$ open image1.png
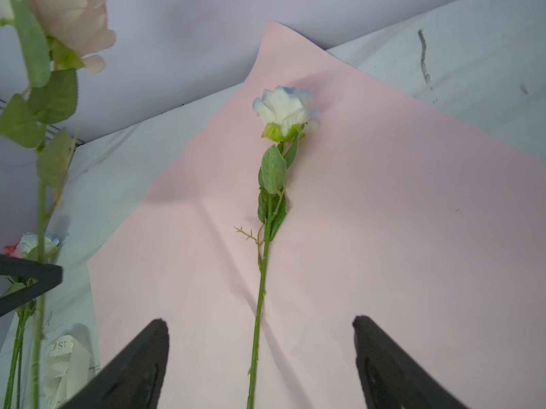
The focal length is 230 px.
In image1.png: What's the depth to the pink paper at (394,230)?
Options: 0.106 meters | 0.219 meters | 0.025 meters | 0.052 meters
0.219 meters
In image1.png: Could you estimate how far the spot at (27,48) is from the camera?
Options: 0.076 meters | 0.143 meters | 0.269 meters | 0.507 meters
0.143 meters
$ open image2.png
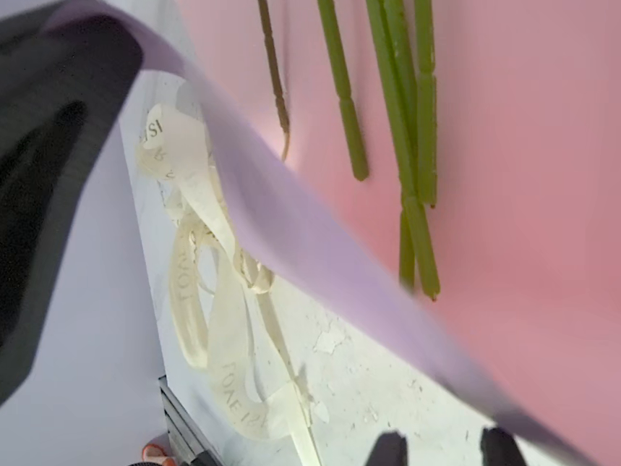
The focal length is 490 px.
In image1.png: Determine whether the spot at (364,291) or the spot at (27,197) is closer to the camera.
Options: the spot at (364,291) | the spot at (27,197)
the spot at (364,291)
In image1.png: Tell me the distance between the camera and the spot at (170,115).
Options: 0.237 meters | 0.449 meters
0.449 meters
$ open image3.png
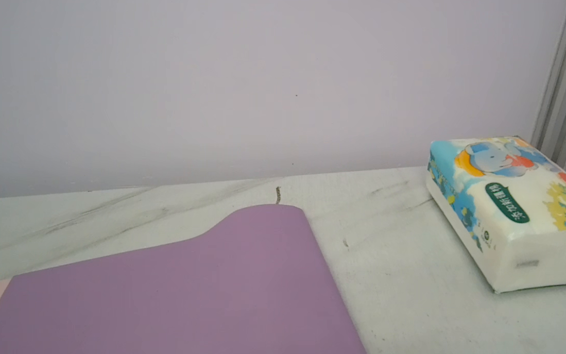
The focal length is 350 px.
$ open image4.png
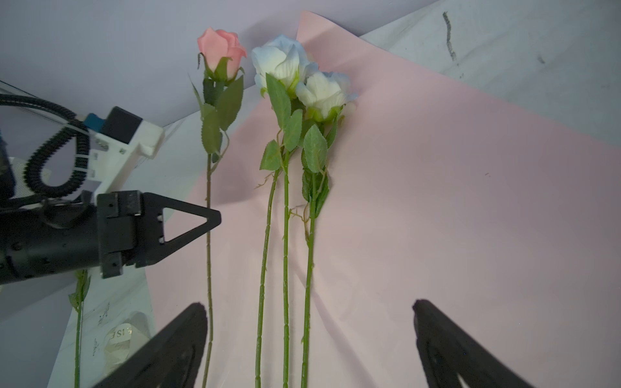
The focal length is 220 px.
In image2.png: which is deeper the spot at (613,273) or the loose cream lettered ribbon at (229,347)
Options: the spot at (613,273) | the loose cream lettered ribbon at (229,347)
the loose cream lettered ribbon at (229,347)
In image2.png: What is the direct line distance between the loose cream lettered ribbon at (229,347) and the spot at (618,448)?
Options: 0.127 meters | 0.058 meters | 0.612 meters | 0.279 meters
0.279 meters
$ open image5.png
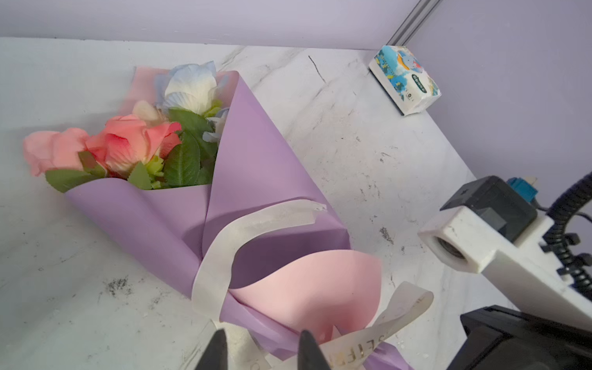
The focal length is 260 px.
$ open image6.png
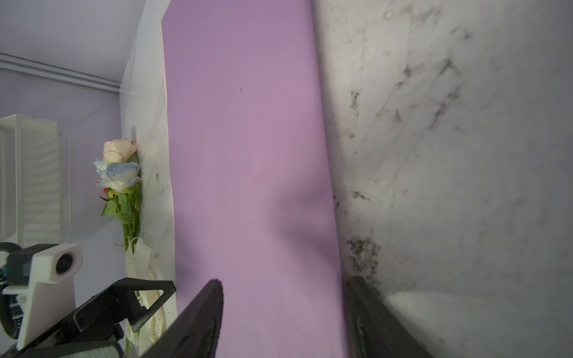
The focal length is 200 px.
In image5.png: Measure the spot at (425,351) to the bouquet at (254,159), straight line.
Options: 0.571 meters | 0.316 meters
0.316 meters
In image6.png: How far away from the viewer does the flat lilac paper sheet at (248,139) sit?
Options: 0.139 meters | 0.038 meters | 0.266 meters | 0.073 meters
0.139 meters
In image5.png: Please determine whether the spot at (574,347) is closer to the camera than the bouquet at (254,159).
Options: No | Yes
Yes
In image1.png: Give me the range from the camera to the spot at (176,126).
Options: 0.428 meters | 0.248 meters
0.428 meters
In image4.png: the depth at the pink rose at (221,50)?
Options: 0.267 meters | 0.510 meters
0.267 meters
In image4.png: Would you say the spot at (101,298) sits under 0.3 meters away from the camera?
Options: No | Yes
No
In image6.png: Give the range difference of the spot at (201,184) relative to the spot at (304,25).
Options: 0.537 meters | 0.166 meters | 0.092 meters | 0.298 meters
0.092 meters
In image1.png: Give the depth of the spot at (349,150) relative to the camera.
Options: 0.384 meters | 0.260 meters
0.260 meters
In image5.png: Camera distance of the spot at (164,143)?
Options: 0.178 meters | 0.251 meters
0.251 meters
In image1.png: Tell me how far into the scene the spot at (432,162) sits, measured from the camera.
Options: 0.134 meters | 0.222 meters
0.222 meters
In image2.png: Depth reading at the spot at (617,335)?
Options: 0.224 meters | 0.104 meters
0.104 meters
